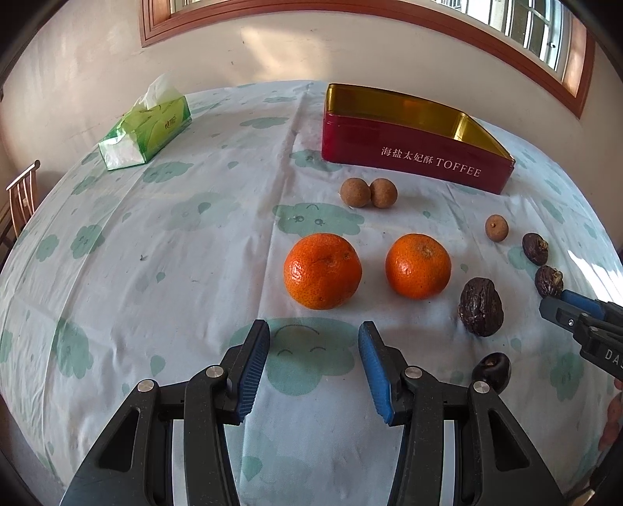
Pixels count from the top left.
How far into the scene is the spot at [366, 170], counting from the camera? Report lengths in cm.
22 centimeters.
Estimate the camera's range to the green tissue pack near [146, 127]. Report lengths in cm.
Depth: 22 centimeters.
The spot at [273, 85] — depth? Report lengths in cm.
About 42 centimeters.
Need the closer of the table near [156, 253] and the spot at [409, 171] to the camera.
The table near [156, 253] is closer to the camera.
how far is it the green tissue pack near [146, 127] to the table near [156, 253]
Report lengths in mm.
204 millimeters or so.
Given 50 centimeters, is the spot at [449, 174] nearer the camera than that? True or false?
True
